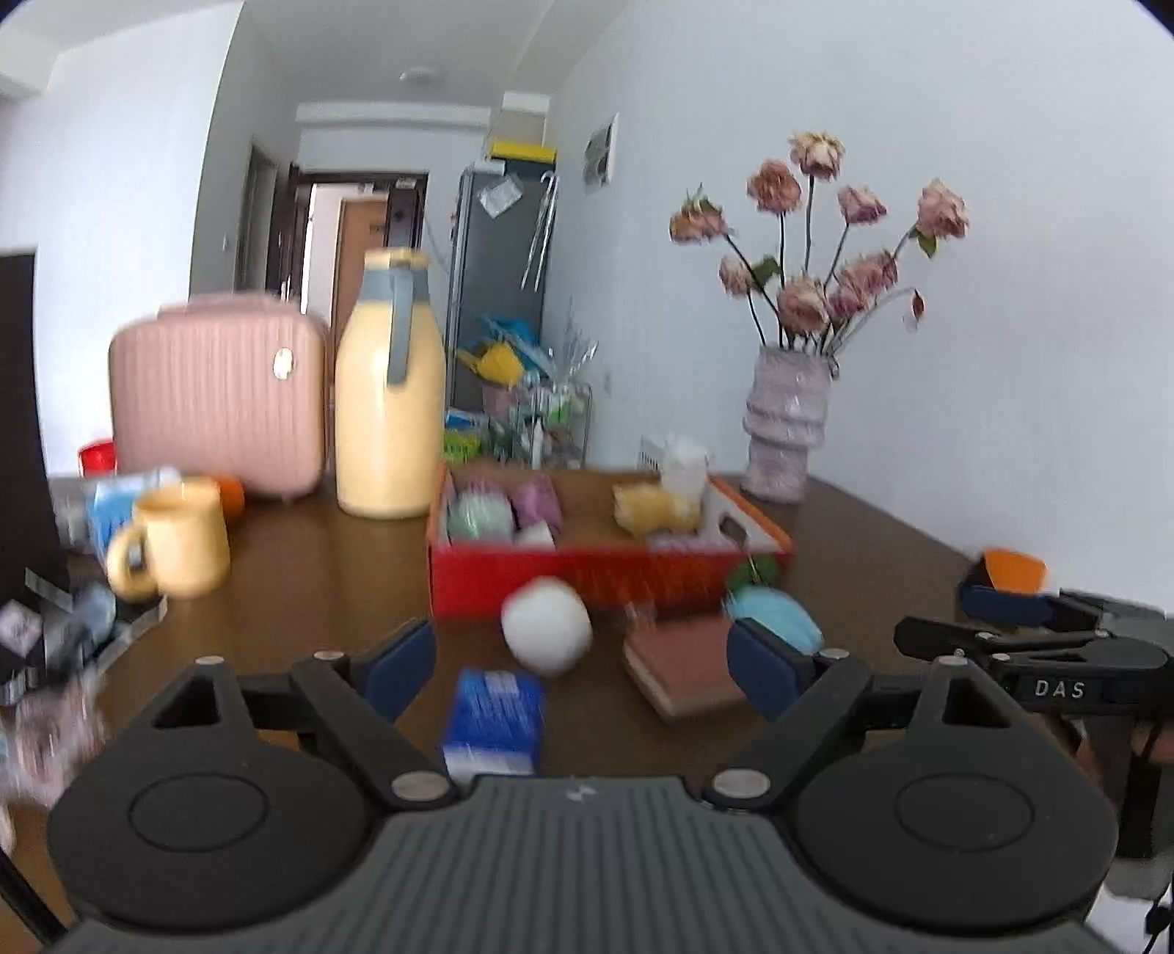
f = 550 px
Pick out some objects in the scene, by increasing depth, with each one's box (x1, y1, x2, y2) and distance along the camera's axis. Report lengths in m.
blue box: [442, 669, 544, 784]; 0.303 m
white ball: [501, 578, 592, 677]; 0.378 m
yellow mug: [106, 478, 230, 602]; 0.390 m
light blue object: [723, 586, 824, 655]; 0.435 m
red box: [426, 463, 793, 619]; 0.451 m
dried pink rose: [916, 178, 969, 238]; 0.543 m
pink suitcase: [109, 294, 326, 498]; 0.549 m
dried pink rose: [837, 186, 887, 225]; 0.561 m
yellow thermos jug: [335, 249, 446, 519]; 0.566 m
dried pink rose: [790, 132, 845, 181]; 0.569 m
dried pink rose: [669, 194, 729, 244]; 0.586 m
dried pink rose: [747, 159, 802, 215]; 0.592 m
dried pink rose: [779, 277, 828, 334]; 0.613 m
dried pink rose: [837, 251, 898, 299]; 0.641 m
dried pink rose: [827, 285, 869, 329]; 0.663 m
dried pink rose: [719, 255, 756, 298]; 0.790 m
pink vase: [742, 346, 831, 503]; 0.791 m
gray refrigerator: [445, 170, 546, 412]; 3.012 m

